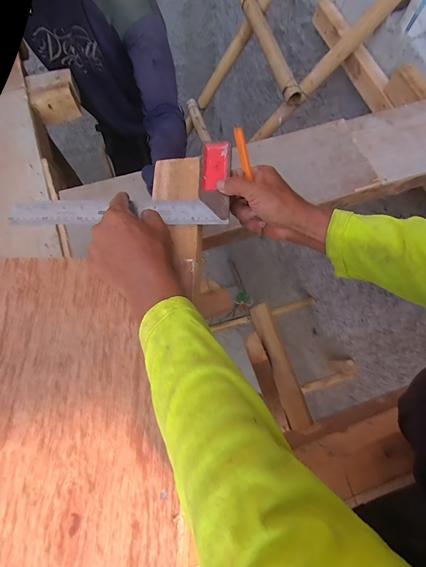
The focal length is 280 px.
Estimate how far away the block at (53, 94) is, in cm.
77.5
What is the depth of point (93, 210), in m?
0.379
